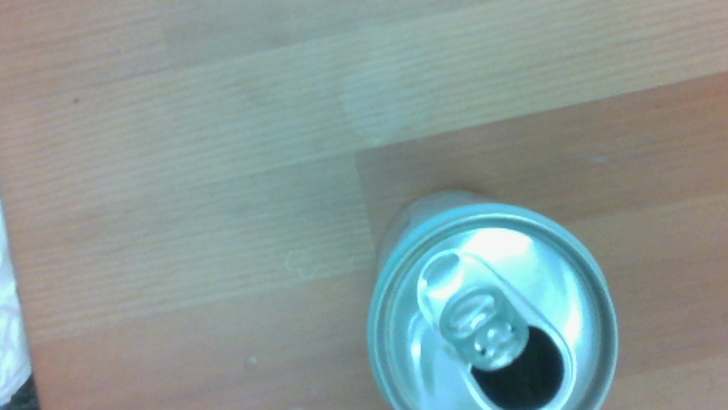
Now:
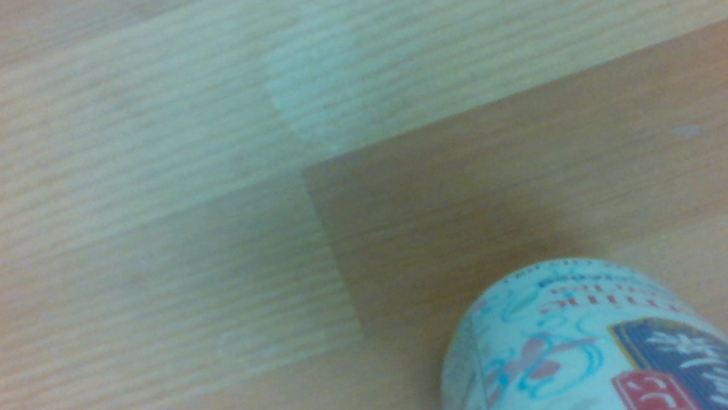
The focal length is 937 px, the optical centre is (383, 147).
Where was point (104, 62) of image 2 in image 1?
[246, 70]
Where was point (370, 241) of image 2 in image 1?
[392, 201]
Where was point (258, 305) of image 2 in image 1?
[317, 232]
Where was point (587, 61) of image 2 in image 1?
[541, 107]
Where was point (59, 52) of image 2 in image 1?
[221, 61]
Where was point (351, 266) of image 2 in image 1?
[378, 215]
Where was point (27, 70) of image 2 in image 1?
[200, 69]
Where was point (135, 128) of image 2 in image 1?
[259, 112]
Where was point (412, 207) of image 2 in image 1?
[421, 184]
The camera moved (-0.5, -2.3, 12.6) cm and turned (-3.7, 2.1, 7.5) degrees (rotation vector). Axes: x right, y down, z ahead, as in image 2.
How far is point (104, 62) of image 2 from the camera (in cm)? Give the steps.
In image 1: (246, 70)
Lens distortion: small
Corrected for the turn = (246, 70) rotated by (3.7, -2.1, -7.5) degrees = (197, 29)
Disparity in x = 197 - 104 = 93 px
Pixels from centre = 197 - 383 = -186 px
Depth = (focal length · move right - pixels from centre · move ahead) / disparity = (937 · (-0.5) - (-186) · 12.6) / 93 = (-468.5 - (-2343.6)) / 93 = 1875.1 / 93 = 20.2 cm
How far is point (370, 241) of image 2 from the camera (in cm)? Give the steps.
In image 1: (392, 201)
Lens distortion: small
Corrected for the turn = (392, 201) rotated by (3.7, -2.1, -7.5) degrees = (361, 141)
Disparity in y = 141 - 241 = -100 px
Pixels from centre = 141 - 147 = -6 px
Depth = (focal length · move down - pixels from centre · move ahead) / disparity = (937 · (-2.3) - (-6) · 12.6) / (-100) = (-2155.1 - (-75.6)) / (-100) = -2079.5 / (-100) = 20.8 cm
